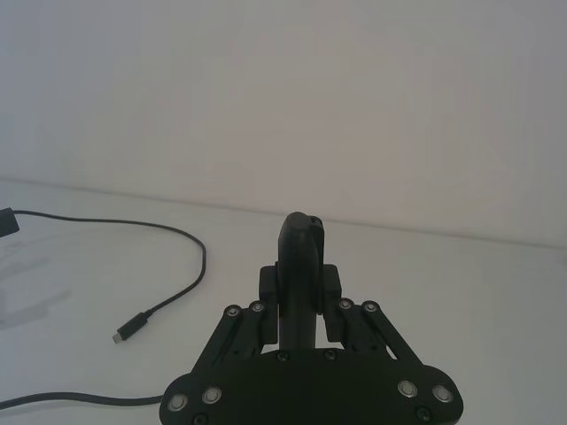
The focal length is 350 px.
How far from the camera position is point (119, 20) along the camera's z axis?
50.5 cm

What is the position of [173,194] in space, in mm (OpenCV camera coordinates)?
(-198, -32, 616)

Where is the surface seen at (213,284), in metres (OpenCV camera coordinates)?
(-0.075, 0.075, 0.362)

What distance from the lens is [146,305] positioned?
337 millimetres

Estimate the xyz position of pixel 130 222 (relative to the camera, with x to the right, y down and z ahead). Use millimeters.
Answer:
(-208, 14, 466)

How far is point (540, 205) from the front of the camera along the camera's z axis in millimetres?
486

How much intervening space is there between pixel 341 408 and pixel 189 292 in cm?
28.3

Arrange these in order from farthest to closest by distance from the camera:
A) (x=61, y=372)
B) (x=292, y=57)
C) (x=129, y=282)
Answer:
(x=292, y=57) > (x=129, y=282) > (x=61, y=372)

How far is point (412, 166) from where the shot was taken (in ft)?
1.677

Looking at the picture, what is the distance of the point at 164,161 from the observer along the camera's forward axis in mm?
587

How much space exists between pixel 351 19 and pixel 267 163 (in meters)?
0.231

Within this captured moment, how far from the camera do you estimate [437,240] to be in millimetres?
445

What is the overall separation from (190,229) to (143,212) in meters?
0.095

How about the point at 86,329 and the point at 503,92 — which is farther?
the point at 503,92

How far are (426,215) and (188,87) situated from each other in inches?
16.30

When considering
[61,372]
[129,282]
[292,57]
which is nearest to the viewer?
[61,372]

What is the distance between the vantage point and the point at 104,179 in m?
0.628

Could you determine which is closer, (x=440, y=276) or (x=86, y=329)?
(x=86, y=329)

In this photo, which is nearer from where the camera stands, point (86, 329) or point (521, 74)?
point (86, 329)

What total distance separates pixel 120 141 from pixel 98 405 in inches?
17.61

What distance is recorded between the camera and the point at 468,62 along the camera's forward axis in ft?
1.459

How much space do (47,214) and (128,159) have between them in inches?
6.33

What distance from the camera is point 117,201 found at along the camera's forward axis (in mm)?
529
